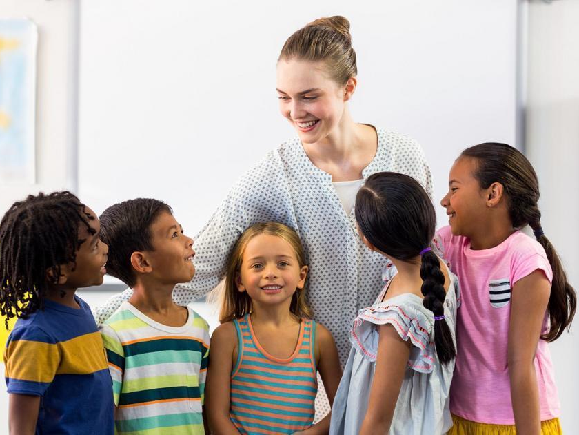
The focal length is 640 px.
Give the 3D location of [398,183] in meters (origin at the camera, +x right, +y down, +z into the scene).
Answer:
(0.22, -0.07, 1.29)

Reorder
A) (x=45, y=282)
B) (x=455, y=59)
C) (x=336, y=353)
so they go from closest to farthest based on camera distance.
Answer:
(x=45, y=282)
(x=336, y=353)
(x=455, y=59)

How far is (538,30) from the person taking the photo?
7.75 feet

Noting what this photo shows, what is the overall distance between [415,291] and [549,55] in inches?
59.3

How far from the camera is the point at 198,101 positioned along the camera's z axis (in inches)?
95.9

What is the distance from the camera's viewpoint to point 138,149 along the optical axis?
2449 mm

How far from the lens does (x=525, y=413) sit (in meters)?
1.23

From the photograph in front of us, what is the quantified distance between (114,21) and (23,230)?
1.54 metres

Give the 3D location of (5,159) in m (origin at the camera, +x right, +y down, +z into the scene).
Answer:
(-1.11, -0.23, 2.49)

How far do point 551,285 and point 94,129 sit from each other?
1.77m

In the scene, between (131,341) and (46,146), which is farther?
(46,146)

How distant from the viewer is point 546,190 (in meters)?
2.38

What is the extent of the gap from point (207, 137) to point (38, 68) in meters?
0.70

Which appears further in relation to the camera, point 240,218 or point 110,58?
point 110,58

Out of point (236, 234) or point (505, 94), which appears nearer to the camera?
point (236, 234)

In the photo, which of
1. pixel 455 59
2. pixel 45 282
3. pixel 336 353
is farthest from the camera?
pixel 455 59

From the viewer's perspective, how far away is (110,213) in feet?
4.49

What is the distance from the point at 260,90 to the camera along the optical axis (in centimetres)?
242

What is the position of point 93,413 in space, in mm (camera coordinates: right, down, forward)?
(-346, 347, 1128)

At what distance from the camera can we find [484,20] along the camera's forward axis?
236cm

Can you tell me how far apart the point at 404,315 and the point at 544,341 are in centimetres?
37

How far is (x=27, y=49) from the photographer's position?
2461 millimetres

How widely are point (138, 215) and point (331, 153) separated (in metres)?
0.50
